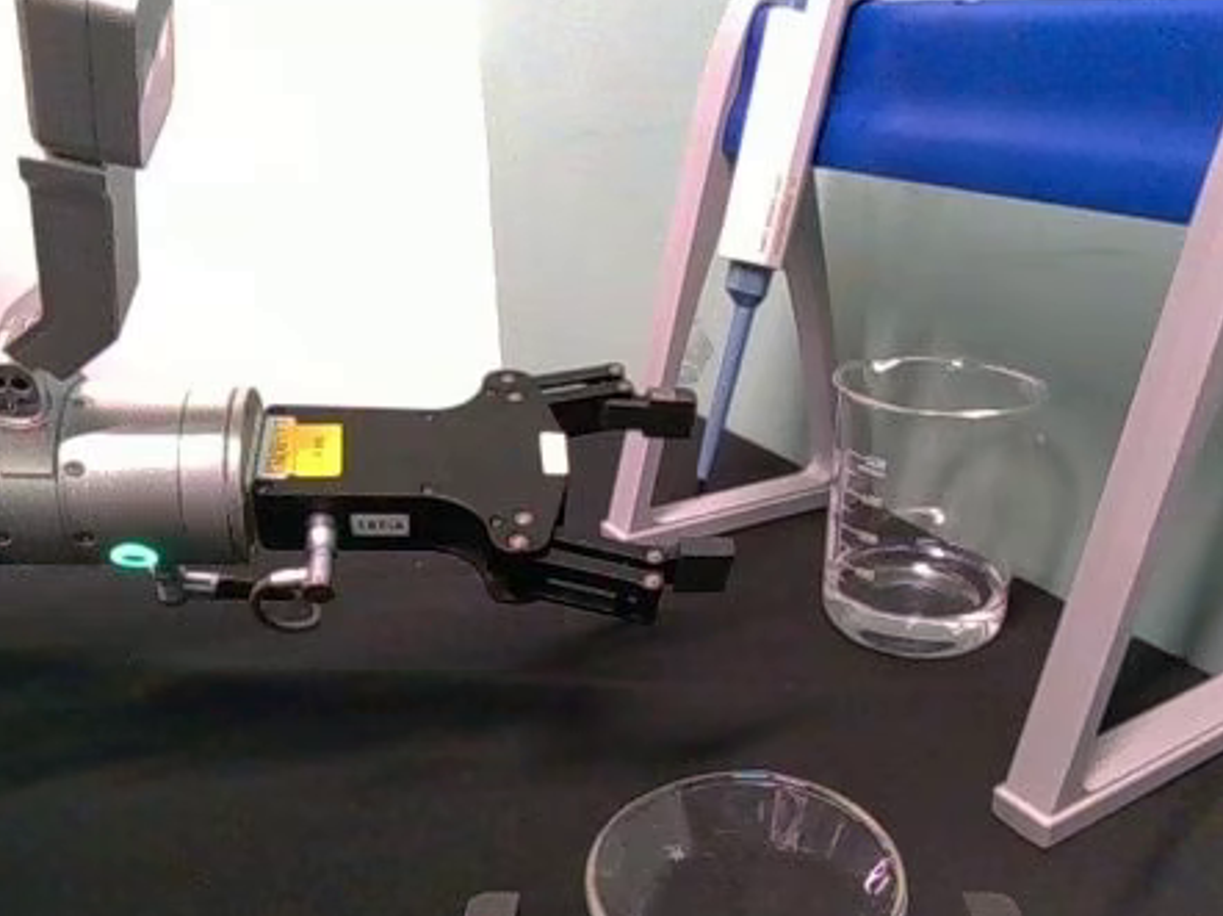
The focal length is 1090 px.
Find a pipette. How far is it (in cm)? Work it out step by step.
Location: (798, 48)
Edge pixels: (730, 196), (798, 209)
Size in pixels = √((798 - 730)² + (209 - 196)²) = 69 px
Physical size ≈ 3.0 cm
Distance from the camera = focal length · physical size / size in pixels = 1090 · 3.0 / 69 = 47.4 cm
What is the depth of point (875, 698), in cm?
46.1
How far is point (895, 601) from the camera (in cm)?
48.7
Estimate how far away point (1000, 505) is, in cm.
47.1
